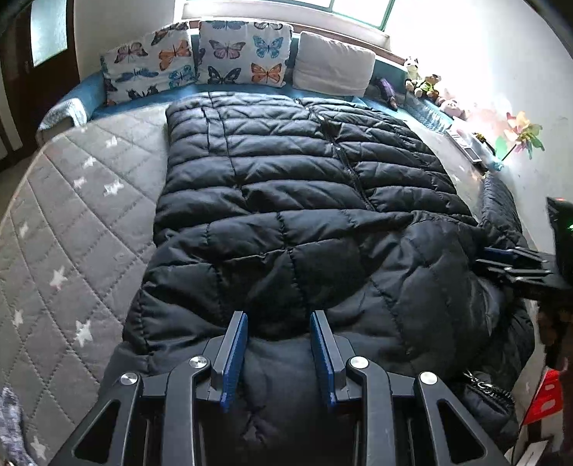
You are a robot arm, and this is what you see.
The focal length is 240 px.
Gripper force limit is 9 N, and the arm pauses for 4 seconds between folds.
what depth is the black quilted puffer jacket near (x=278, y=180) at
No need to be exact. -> 22cm
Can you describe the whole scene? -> A black quilted puffer garment is spread out on a bed or sofa with a grey, star-patterned quilted cover. Cushions, two of them printed with butterflies, rest along the back, with small plush toys and a flower nearby. Dark gripper fingers reach in from the bottom edge, and another dark gripper is visible at the right.
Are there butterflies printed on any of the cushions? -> Yes, on two of them.
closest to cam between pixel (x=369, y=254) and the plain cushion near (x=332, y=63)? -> pixel (x=369, y=254)
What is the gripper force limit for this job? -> 9 N
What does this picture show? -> It shows a black puffer garment laid out on a grey quilted cover, with dark gripper fingers in front of it and cushions behind.
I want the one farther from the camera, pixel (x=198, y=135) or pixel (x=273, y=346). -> pixel (x=198, y=135)
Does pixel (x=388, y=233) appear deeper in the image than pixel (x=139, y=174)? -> no
